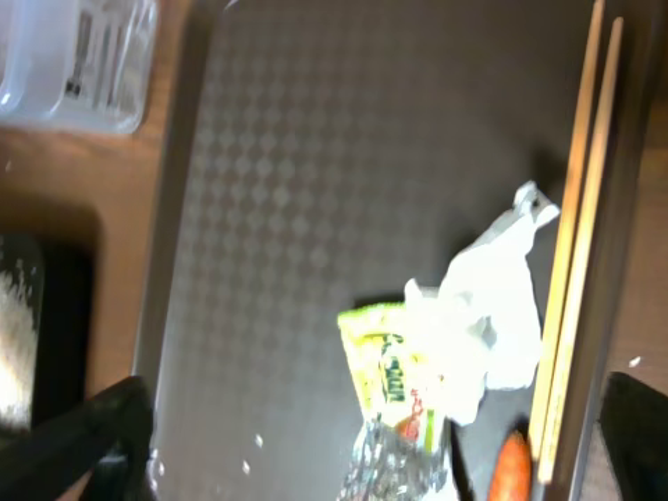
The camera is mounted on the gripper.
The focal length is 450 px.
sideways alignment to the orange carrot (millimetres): right 66
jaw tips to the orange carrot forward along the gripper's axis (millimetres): 87
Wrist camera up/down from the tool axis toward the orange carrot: down
